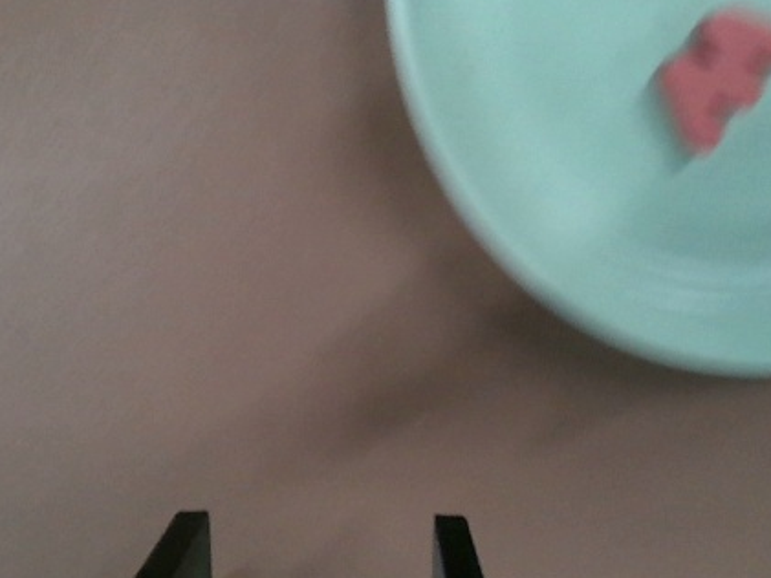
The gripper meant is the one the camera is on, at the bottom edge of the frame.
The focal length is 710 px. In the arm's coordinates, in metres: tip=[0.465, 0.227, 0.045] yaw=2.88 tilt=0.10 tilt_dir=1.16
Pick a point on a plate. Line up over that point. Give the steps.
Plate: at (550, 181)
Going straight down, the gripper lands at: (335, 455)
Gap right in the image ≈ 0.058 m
Gap up in the image ≈ 0.082 m
Image right, in the arm's axes = (cos(yaw), sin(yaw)) = (cos(2.88), sin(2.88)) = (-0.966, 0.259)
Image up, in the arm's axes = (-sin(yaw), cos(yaw)) = (-0.259, -0.966)
Move = gap right × image right + gap up × image up = 0.058 × (-0.966, 0.259) + 0.082 × (-0.259, -0.966) = (-0.077, -0.064) m
Goal = tip + move = (0.465, 0.227) + (-0.077, -0.064) = (0.388, 0.163) m
Length of the move = √((-0.077)² + (-0.064)²) = 0.100 m
Already lined up (within 0.02 m)? 0.100 ≥ 0.02, so no
